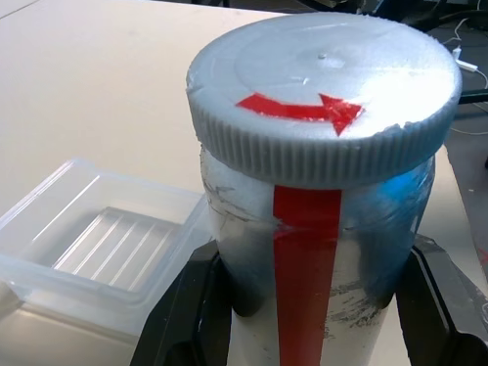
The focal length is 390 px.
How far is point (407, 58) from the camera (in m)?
0.077
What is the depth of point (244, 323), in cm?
11.7
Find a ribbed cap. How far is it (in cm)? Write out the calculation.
Pixel: (314, 100)
Opposite edges: (189, 101), (457, 101)
Size in the image = 457 - 189 = 268 px
Physical size ≈ 4.8 cm
Depth = focal length * physical size / size in the image = 390 * 4.8 / 268 = 7.0 cm
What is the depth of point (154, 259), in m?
0.244
